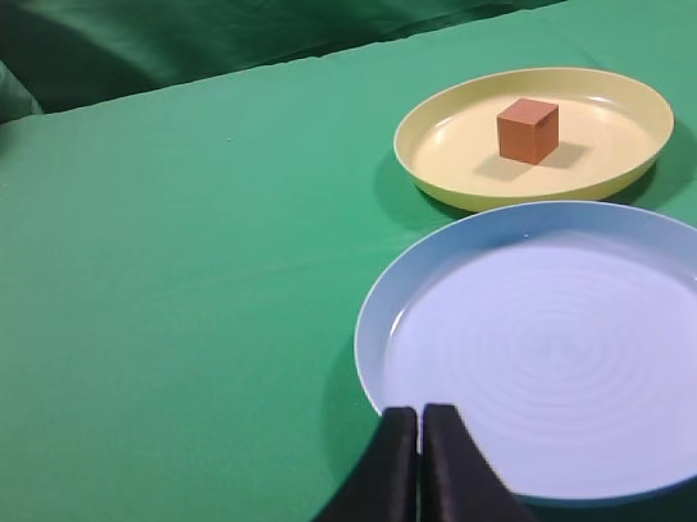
Estimate the distance between the camera and the cube block. Around 44.3 centimetres
Across and up/down, how far is the cube block from where the TCP is pointing? 7.8 centimetres right, 1.6 centimetres up
Measure the sideways offset of the yellow plate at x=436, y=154 from the jaws. 1.5 centimetres right
Moving forward 20 centimetres along where it's aimed, does the hand stay short of the yellow plate? Yes
